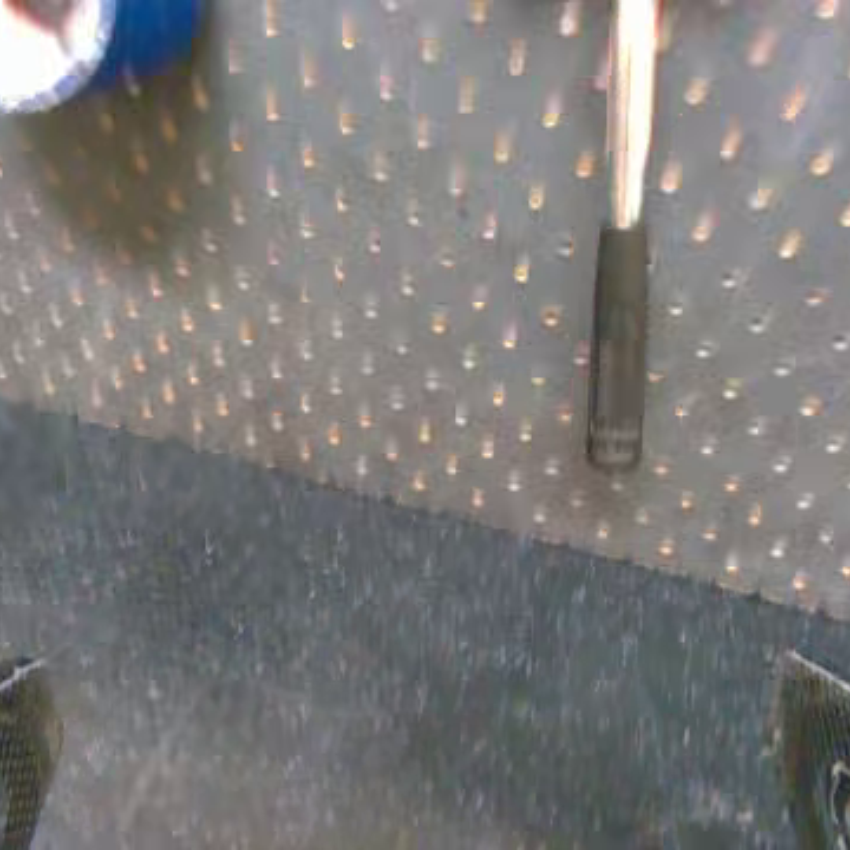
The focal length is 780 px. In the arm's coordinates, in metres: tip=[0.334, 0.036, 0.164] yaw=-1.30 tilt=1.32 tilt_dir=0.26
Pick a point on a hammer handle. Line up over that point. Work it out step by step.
Hammer handle: pixel (617, 308)
Going straight down, the gripper lands: below the picture
Offset right in the picture ≈ 0.065 m
Offset up in the picture ≈ 0.159 m
Picture right, in the arm's axes = (cos(yaw), sin(yaw)) = (cos(-1.30), sin(-1.30)) = (0.267, -0.964)
Picture up, in the arm's axes = (-sin(yaw), cos(yaw)) = (0.964, 0.267)
Move = offset right × picture right + offset up × picture up = 0.065 × (0.267, -0.964) + 0.159 × (0.964, 0.267) = (0.171, -0.020) m
Target = tip + move = (0.334, 0.036) + (0.171, -0.020) = (0.505, 0.016) m
Distance to move = √(0.171² + (-0.020)²) = 0.172 m
Lined up to begin with (within 0.02 m)? 0.172 ≥ 0.02, so no
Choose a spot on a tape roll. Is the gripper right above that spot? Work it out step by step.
Tape roll: pixel (41, 36)
Going straight down, the gripper lands: below the picture
Offset right in the picture ≈ -0.120 m
Offset up in the picture ≈ 0.202 m
Picture right, in the arm's axes = (cos(yaw), sin(yaw)) = (cos(-1.30), sin(-1.30)) = (0.267, -0.964)
Picture up, in the arm's axes = (-sin(yaw), cos(yaw)) = (0.964, 0.267)
Move = offset right × picture right + offset up × picture up = -0.120 × (0.267, -0.964) + 0.202 × (0.964, 0.267) = (0.163, 0.170) m
Target = tip + move = (0.334, 0.036) + (0.163, 0.170) = (0.497, 0.206) m
Distance to move = √(0.163² + 0.170²) = 0.236 m
Lined up (within 0.02 m)? 0.236 ≥ 0.02, so no
